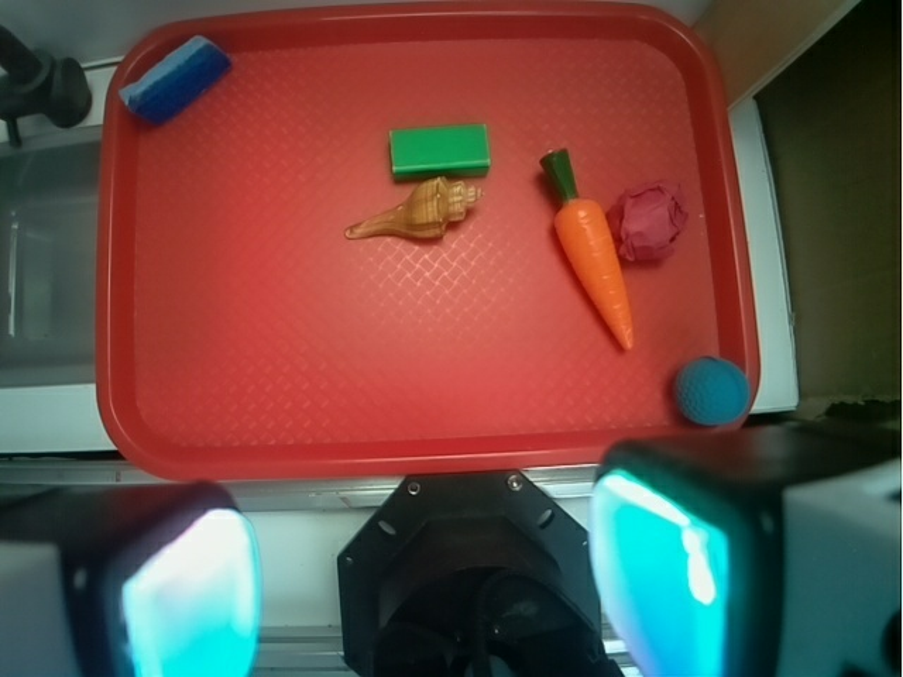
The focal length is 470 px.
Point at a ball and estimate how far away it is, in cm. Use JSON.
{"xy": [708, 391], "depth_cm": 29.2}
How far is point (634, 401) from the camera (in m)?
0.313
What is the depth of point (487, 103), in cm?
33.0
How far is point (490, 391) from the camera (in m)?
0.314
